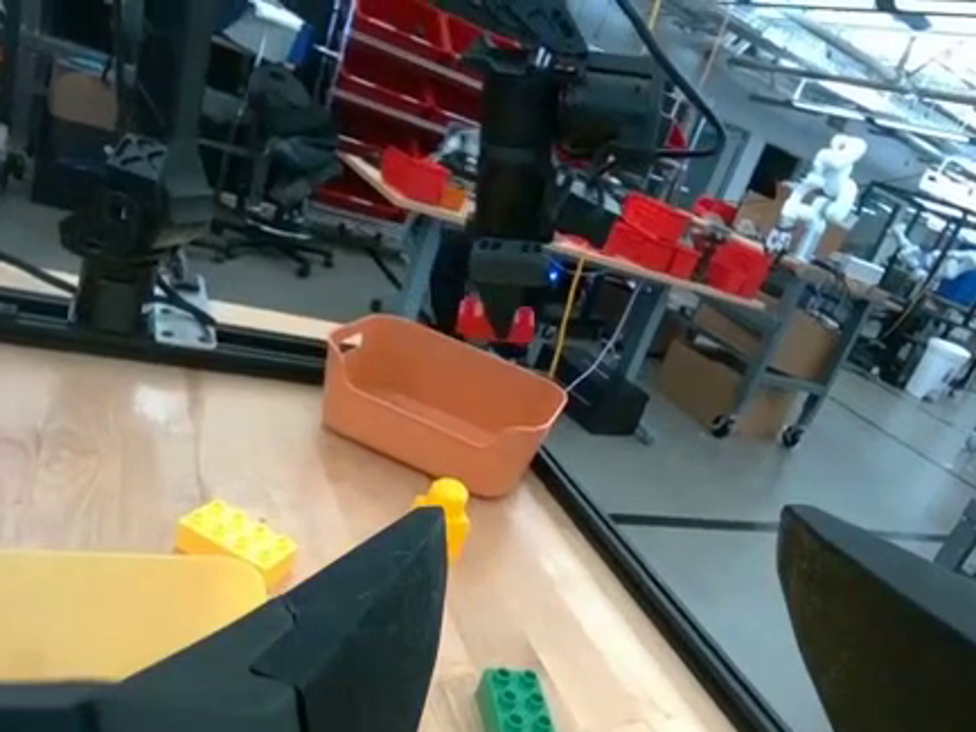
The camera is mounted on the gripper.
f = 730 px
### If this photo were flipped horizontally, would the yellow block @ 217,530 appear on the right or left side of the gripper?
right

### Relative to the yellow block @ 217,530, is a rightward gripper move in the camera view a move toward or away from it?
away from

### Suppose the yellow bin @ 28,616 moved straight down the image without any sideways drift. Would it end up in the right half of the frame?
no

